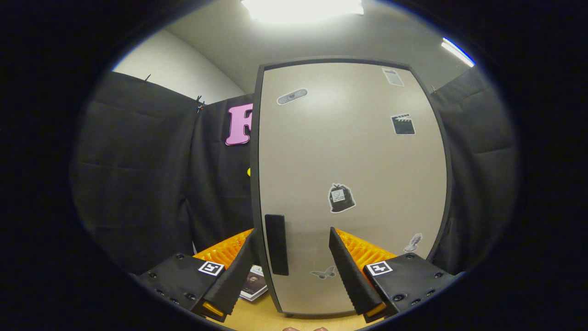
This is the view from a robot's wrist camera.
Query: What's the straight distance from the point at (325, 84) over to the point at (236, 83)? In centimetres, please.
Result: 283.8 centimetres.
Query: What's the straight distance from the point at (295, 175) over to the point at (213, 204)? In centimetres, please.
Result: 77.5 centimetres.
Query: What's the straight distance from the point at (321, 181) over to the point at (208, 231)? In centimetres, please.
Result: 89.4 centimetres.
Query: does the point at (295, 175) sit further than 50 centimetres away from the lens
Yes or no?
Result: No.
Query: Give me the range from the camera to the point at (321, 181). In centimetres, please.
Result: 22.8 centimetres.
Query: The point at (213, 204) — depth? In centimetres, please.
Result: 78.0 centimetres.
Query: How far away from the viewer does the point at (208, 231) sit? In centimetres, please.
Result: 74.2 centimetres.
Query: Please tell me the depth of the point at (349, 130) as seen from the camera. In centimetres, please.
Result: 22.3 centimetres.
